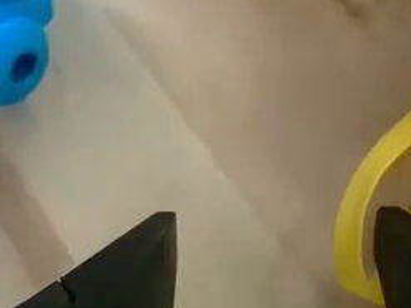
Who's closer to the camera, point (198, 82) or point (90, 280)?
=> point (90, 280)
camera to point (36, 222) distance pls
Use cm. Number only.
=> 14.2
does the camera sit more than 30 cm from point (220, 175)
Write 1 for yes and 0 for no.
=> 0
What's the depth to point (217, 293), in cm? Number only.
=> 12.4
